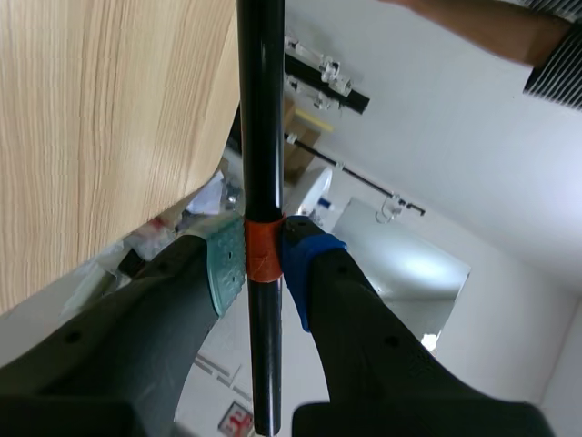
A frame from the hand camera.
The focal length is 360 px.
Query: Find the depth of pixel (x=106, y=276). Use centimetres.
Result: 197.4 cm.
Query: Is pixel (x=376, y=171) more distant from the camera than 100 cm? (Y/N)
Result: Y.
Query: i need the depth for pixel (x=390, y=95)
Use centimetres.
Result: 170.4 cm.
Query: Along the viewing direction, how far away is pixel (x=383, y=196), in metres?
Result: 2.430 m.
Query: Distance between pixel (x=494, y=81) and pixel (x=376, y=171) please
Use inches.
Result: 42.8 in.
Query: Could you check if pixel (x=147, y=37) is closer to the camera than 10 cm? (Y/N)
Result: N.
